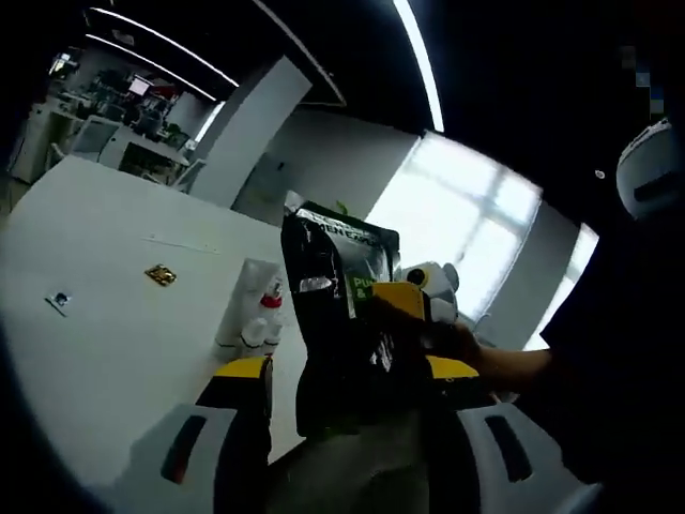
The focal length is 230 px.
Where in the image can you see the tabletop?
(96,321)

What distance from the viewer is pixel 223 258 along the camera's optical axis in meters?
0.64

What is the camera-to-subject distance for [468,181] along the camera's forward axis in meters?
2.33

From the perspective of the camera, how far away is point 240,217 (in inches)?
47.02

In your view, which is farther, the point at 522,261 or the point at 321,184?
the point at 321,184

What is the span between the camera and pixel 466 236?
228.5 centimetres

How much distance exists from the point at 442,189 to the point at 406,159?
63.6cm

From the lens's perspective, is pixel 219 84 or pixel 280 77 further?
pixel 219 84

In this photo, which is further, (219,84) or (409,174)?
(219,84)

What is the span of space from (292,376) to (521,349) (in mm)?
2581

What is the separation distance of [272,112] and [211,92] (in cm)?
383.7

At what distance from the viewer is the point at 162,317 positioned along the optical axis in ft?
0.93

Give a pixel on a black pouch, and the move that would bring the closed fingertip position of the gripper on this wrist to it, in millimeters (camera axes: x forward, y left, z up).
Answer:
(337, 321), offset (1, 3, 14)

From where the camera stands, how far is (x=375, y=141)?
2.89 meters

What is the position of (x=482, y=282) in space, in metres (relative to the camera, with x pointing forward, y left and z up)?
(2.144, -1.471, -0.270)

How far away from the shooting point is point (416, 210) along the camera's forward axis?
8.413 ft

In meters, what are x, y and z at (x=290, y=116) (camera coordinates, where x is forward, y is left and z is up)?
(3.622, 1.071, 2.683)

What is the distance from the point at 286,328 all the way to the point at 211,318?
197 millimetres

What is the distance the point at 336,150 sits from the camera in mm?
3095
